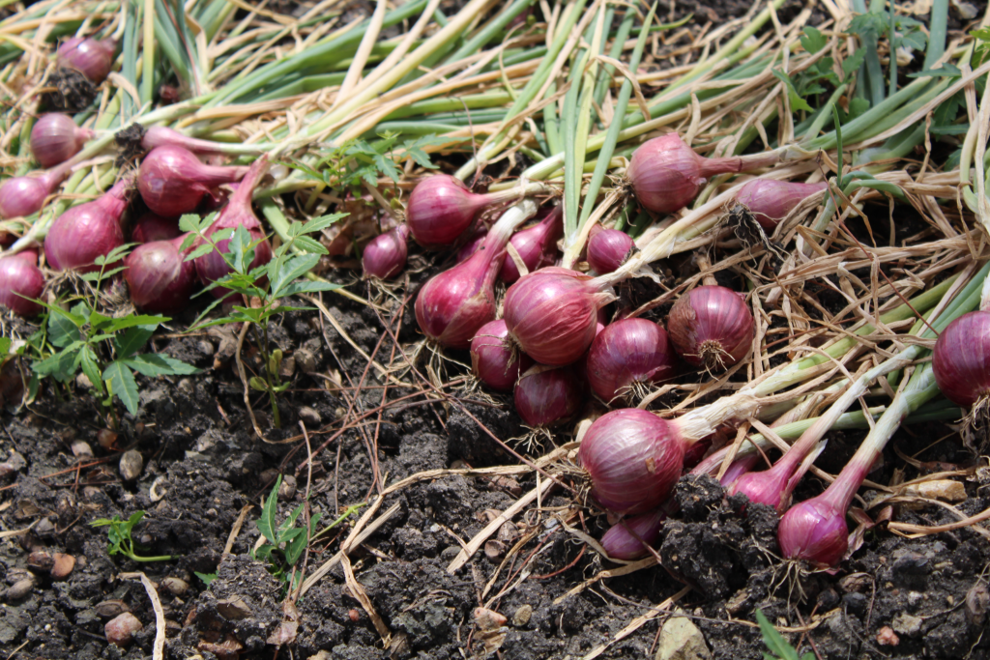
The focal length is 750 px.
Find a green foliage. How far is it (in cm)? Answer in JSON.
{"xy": [125, 537], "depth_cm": 46.1}
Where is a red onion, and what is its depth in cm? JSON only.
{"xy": [678, 172], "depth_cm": 48.9}
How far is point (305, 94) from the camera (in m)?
0.666
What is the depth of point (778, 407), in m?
0.443
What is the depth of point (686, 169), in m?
0.491
